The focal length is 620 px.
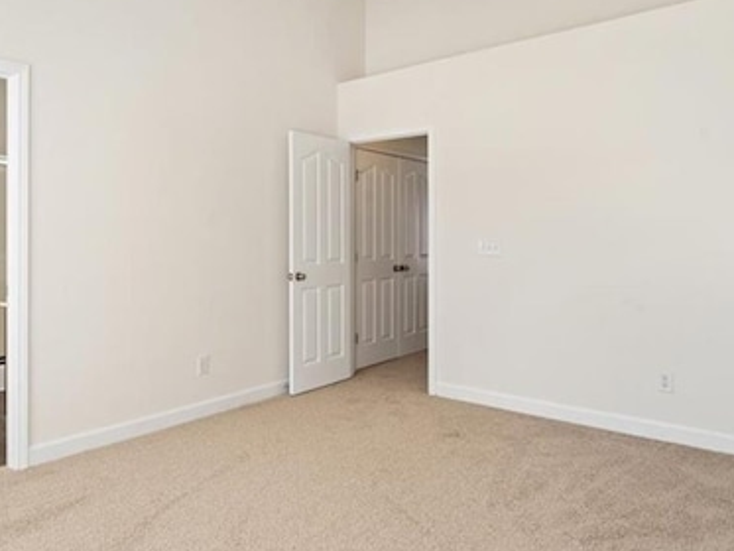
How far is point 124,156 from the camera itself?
11.3 ft

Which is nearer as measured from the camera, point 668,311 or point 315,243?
point 668,311

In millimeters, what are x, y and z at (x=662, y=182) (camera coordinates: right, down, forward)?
(1701, -567, 3970)

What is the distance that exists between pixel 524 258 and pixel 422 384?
1.36m

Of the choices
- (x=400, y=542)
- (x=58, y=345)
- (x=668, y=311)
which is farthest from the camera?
(x=668, y=311)

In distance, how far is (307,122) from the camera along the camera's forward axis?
4857 millimetres

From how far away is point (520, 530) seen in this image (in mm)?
2773

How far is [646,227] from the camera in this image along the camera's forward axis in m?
4.03

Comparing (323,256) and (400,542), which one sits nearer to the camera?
(400,542)

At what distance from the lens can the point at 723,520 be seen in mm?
2999

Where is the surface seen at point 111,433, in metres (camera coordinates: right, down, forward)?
(-1.50, 0.93, 3.49)

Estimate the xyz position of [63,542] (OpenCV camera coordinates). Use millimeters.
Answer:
(-1214, 1068, 2380)

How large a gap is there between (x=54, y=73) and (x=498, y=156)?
298 cm

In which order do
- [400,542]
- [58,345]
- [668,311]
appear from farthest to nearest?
[668,311]
[58,345]
[400,542]

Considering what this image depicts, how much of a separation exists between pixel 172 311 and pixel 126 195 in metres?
0.80

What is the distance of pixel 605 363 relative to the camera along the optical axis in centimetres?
422

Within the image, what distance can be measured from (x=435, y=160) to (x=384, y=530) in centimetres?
286

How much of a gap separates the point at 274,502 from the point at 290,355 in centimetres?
186

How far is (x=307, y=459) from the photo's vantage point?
3.43m

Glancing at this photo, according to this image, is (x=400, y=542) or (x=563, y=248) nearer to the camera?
(x=400, y=542)

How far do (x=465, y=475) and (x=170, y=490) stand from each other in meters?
1.48

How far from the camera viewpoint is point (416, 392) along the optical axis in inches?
193

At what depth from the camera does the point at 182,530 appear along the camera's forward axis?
101 inches
